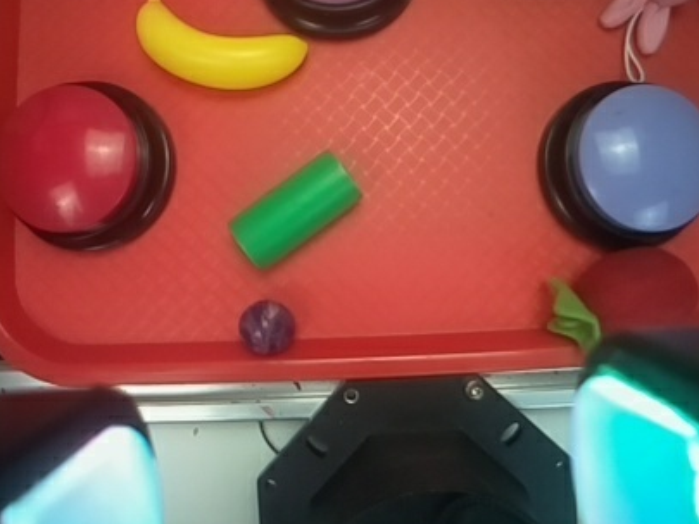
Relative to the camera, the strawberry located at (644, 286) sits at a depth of 251 mm.
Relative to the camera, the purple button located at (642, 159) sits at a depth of 253 mm.
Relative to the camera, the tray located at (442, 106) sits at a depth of 294 mm.
